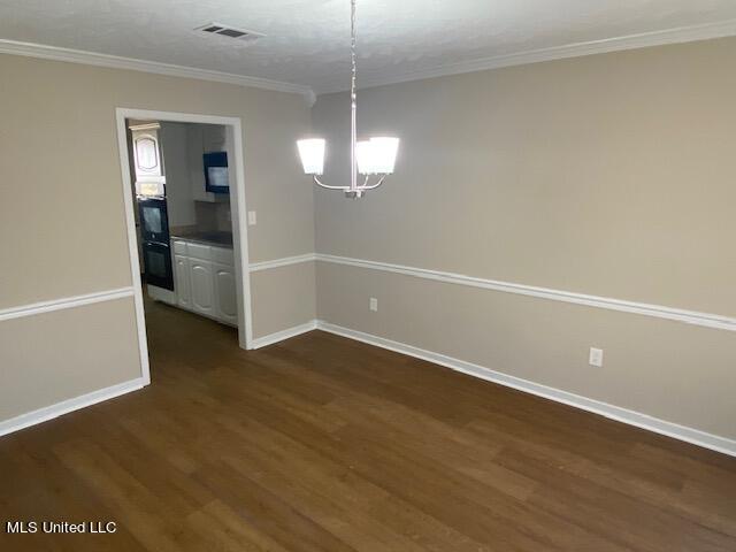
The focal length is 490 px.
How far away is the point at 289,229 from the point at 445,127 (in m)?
1.78

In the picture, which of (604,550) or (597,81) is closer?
(604,550)

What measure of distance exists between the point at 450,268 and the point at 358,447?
166cm

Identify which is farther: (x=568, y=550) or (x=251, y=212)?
(x=251, y=212)

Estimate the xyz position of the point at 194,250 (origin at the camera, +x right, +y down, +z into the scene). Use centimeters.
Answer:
(-188, -28, 530)

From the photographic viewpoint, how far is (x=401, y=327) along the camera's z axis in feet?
14.5

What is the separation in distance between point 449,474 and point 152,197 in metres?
4.71

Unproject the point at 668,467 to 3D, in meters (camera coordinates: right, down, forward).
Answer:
(1.72, 1.09, 2.79)

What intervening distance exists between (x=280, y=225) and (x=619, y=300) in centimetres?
292

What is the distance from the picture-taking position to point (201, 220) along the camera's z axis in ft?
19.7

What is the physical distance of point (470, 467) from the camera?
2.80m

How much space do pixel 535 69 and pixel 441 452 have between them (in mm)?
2568

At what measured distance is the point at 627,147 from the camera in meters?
3.00

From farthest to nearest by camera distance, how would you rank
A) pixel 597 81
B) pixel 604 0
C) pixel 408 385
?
1. pixel 408 385
2. pixel 597 81
3. pixel 604 0

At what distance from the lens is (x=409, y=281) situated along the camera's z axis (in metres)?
4.27

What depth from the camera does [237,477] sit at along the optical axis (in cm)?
270

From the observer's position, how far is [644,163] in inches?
116

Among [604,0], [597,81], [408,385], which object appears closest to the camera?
[604,0]

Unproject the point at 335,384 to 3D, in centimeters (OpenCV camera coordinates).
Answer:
(-26, 85, 384)

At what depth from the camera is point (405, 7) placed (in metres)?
2.25

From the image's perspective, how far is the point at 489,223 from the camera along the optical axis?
3.68m

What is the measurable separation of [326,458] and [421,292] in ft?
5.83
